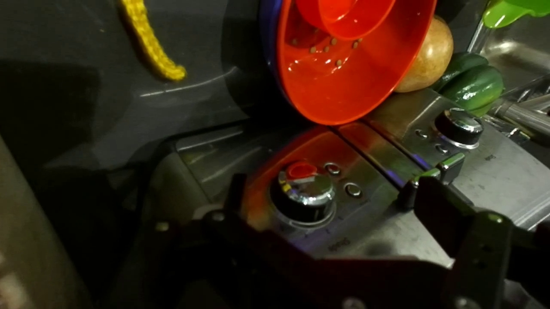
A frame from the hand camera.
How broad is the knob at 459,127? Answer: 1.4 inches
